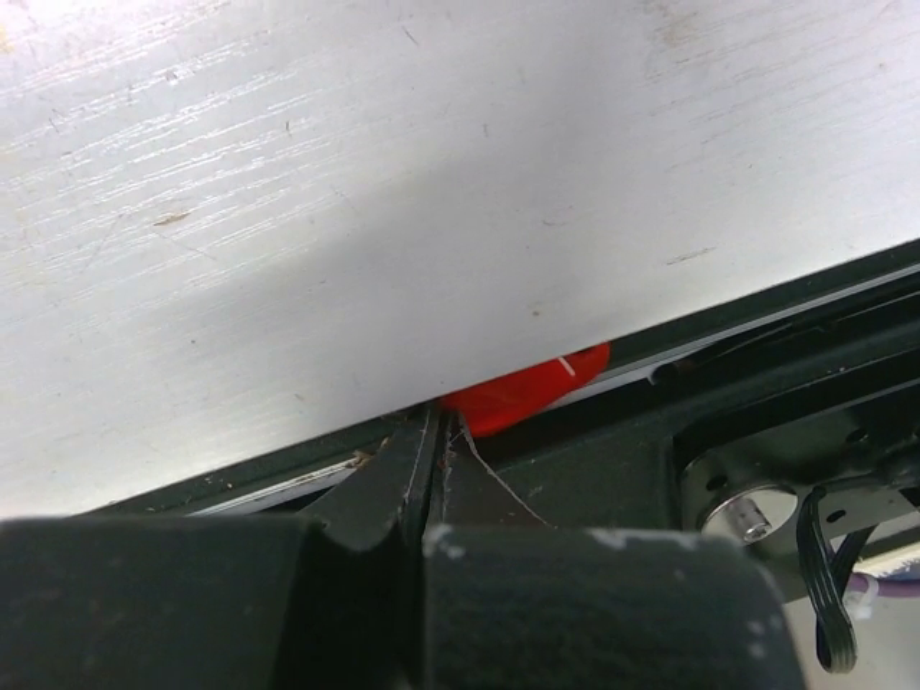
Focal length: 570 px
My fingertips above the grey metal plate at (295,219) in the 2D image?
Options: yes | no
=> no
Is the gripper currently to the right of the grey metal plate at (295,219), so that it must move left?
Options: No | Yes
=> Yes
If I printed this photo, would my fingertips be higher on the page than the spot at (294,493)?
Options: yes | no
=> yes
